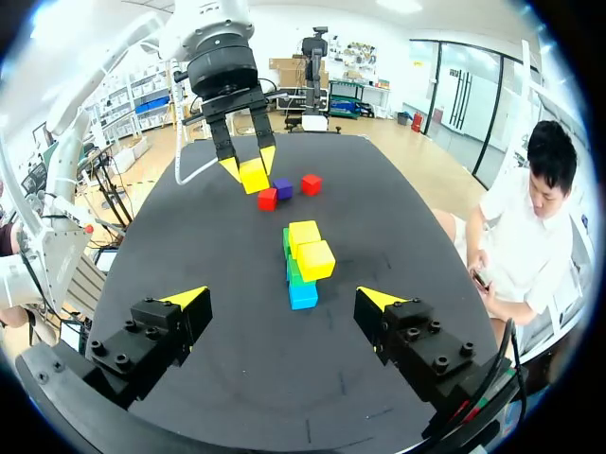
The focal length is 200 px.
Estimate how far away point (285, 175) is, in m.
0.46
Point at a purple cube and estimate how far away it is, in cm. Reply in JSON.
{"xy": [282, 184], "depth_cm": 38.6}
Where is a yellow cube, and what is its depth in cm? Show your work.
Position in the image: (253, 175)
Edge pixels: (248, 161), (258, 191)
Size in the image = √((258 - 248)² + (191 - 161)²) = 32 px
Actual size ≈ 4.0 cm
Depth = focal length × actual size / size in the image = 200 × 4.0 / 32 = 25.0 cm
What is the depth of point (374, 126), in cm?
328.8
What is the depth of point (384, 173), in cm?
48.5
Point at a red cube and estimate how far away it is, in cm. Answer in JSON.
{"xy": [310, 182], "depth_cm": 39.5}
